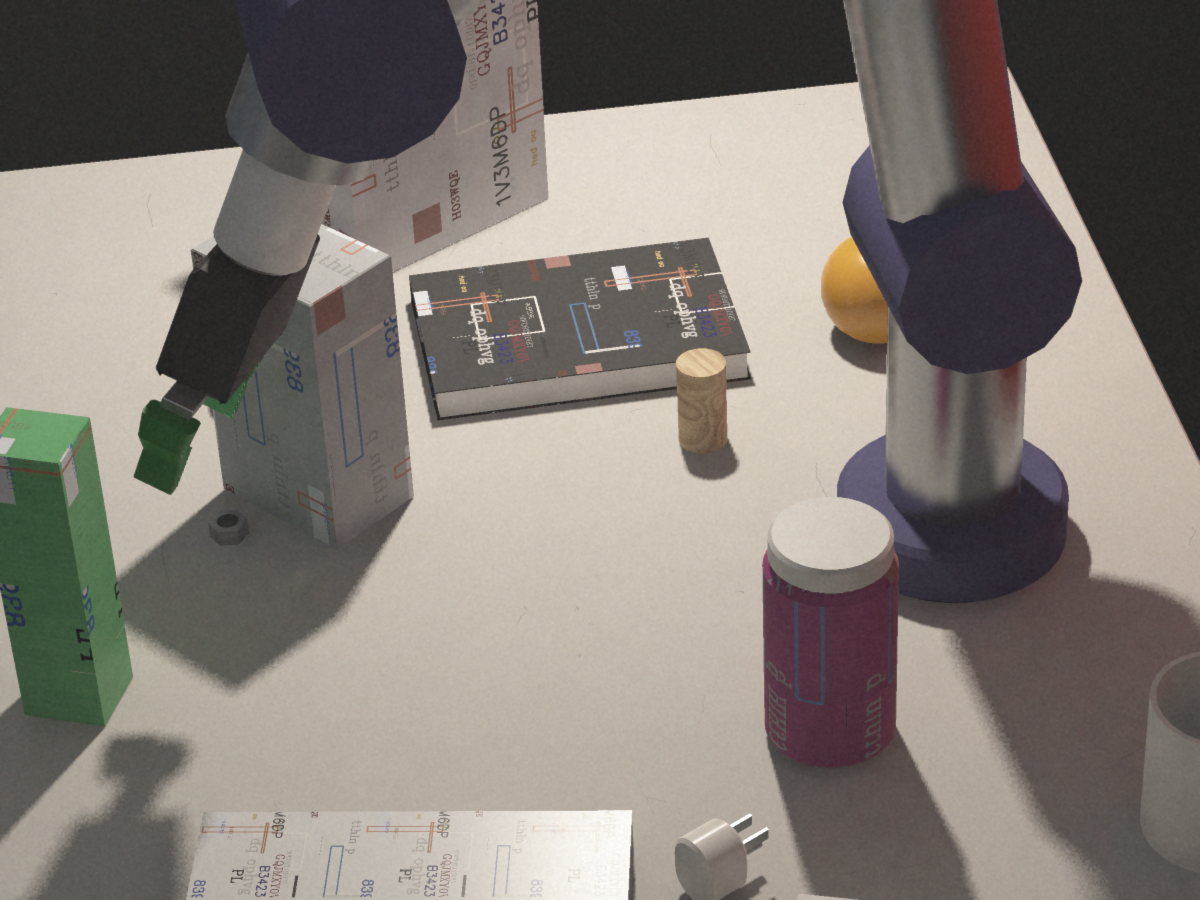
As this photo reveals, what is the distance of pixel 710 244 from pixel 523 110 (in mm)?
152

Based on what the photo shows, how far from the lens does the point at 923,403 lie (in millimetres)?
1703

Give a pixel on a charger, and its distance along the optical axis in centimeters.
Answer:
(715, 858), 154.6 centimeters

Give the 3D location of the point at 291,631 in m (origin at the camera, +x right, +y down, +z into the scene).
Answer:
(-0.168, 0.099, 1.750)

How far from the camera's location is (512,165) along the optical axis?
6.764 ft

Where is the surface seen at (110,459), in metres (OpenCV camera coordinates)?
(-0.288, 0.006, 1.885)

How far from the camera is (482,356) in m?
1.92

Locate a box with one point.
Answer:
(325,402)

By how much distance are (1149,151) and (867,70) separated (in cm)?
232.2

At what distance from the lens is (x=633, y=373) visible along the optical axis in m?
1.91

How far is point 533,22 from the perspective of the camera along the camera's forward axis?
2.02 m

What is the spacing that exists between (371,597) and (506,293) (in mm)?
278

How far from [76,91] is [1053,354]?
7.768 ft

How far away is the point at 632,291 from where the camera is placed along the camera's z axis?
1969 millimetres

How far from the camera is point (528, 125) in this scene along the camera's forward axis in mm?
2055

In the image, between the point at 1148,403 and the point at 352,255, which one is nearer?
the point at 352,255

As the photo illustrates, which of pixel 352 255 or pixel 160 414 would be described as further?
pixel 352 255

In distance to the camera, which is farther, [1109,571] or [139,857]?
[1109,571]

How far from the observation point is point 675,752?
165.8cm
